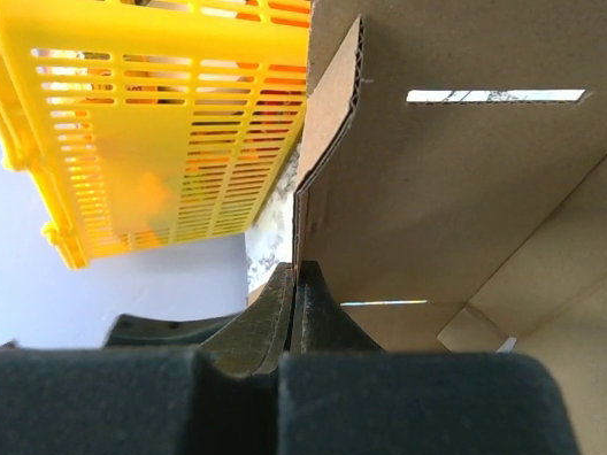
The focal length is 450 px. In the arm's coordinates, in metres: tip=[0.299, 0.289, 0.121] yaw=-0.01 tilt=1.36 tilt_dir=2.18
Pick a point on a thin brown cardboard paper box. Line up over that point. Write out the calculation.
Thin brown cardboard paper box: at (507, 210)
Spot straight below the gripper: (484, 265)
Offset right in the picture ~ 0.021 m
Offset up in the picture ~ 0.020 m
Picture right, in the arm's axes = (cos(yaw), sin(yaw)) = (cos(-0.01), sin(-0.01)) = (1.000, -0.010)
Picture up, in the arm's axes = (-sin(yaw), cos(yaw)) = (0.010, 1.000)
Move = offset right * picture right + offset up * picture up = 0.021 * (1.000, -0.010) + 0.020 * (0.010, 1.000) = (0.021, 0.020) m
Goal = tip + move = (0.299, 0.289) + (0.021, 0.020) = (0.320, 0.309) m
Length of the move = sqrt(0.021**2 + 0.020**2) = 0.029 m
Lined up already (within 0.02 m)? 0.029 >= 0.02, so no
